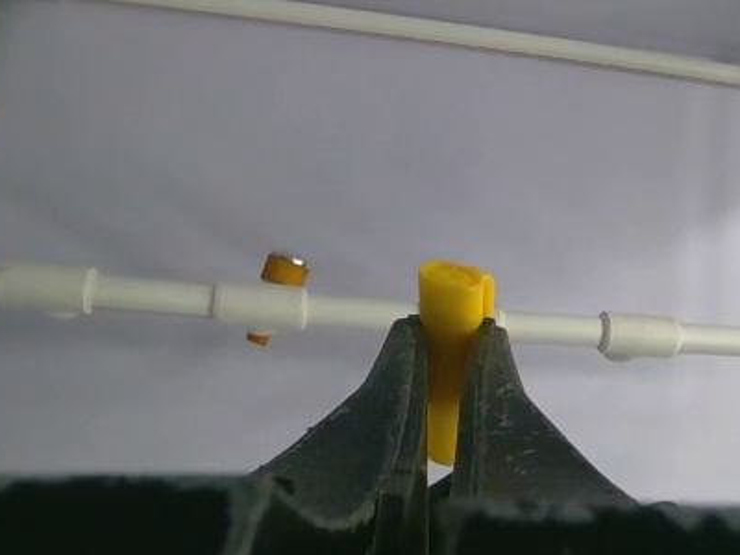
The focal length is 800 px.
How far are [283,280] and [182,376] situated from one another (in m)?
0.178

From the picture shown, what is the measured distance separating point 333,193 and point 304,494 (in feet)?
2.666

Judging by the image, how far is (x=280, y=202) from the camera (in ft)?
2.853

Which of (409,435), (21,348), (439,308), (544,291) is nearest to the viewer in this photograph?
(409,435)

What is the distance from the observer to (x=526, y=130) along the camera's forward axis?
0.910 meters

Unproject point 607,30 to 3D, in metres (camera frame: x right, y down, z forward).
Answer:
(0.274, -0.286, 0.882)

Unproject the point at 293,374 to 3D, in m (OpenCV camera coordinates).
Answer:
(-0.073, 0.096, 0.825)

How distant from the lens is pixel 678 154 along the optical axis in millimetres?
917

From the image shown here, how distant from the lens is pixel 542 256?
2.877ft

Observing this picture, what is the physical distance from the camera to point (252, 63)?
90.2 centimetres

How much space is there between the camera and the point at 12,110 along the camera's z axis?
0.869 meters

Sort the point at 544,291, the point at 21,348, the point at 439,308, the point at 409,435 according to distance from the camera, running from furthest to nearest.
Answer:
the point at 544,291 → the point at 21,348 → the point at 439,308 → the point at 409,435

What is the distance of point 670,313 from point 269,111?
19.76 inches

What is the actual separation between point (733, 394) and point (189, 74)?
701 mm

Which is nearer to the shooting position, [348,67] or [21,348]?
[21,348]

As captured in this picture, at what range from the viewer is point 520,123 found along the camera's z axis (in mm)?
911

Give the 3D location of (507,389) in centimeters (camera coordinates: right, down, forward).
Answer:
(1.8, 1.5, 10.4)

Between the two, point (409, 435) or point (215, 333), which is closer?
point (409, 435)

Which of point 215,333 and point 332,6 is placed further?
point 332,6

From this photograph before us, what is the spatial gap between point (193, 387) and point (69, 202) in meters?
0.228

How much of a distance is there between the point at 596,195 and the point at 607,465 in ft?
0.995

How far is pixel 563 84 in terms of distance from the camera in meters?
0.925

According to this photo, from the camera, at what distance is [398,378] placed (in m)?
0.109
